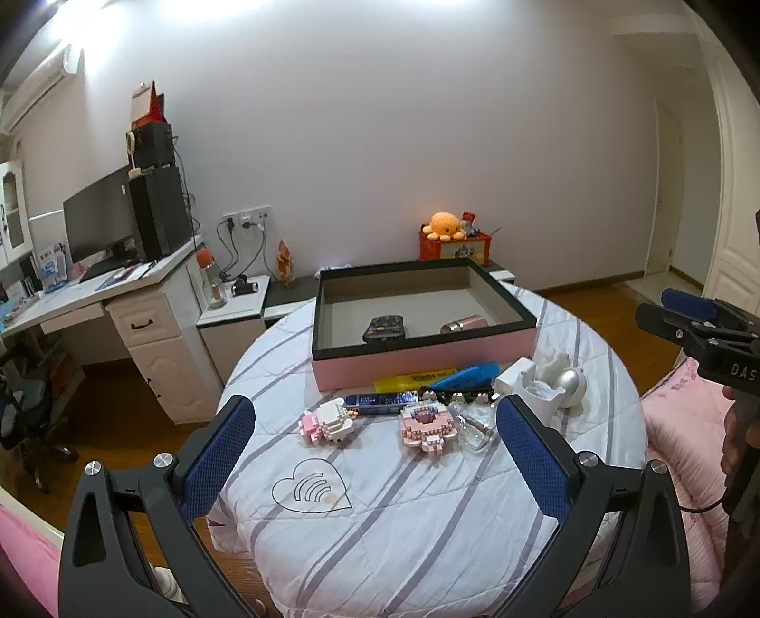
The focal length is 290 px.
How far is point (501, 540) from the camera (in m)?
0.158
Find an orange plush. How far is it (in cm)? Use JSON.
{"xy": [444, 226], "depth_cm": 129.2}
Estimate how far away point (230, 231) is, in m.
1.258
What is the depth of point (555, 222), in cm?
163.4
